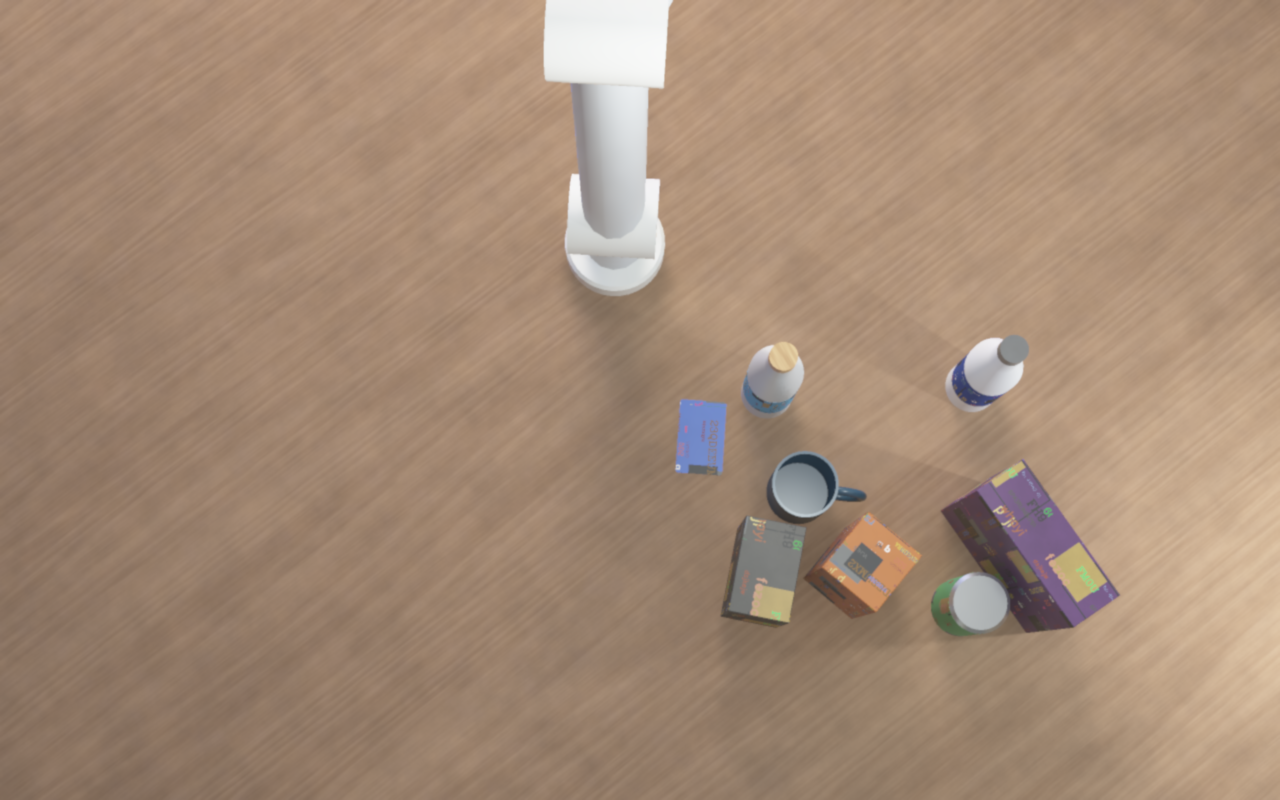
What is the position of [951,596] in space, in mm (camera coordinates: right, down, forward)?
(335, 211, 1824)

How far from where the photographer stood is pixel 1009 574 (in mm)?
1839

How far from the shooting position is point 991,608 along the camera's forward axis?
182.0 centimetres

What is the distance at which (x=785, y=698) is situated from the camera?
6.312ft

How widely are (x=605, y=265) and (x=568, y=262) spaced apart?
5.7 cm

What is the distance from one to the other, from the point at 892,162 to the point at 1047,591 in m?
0.573

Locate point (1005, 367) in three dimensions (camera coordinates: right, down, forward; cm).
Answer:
(38.4, -3.4, 178.1)

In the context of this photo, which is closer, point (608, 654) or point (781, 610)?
point (781, 610)

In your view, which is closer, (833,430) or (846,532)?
(846,532)

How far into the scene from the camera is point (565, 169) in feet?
6.639

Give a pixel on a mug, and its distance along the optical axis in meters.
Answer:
(806, 488), 1.958 meters

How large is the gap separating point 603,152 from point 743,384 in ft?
1.472

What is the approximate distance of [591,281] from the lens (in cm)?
196.6

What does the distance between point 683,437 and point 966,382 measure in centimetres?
33.1

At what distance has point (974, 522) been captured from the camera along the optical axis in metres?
1.841

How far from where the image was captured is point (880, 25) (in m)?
2.054

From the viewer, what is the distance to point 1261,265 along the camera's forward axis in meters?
2.007

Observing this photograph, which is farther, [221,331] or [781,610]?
[221,331]
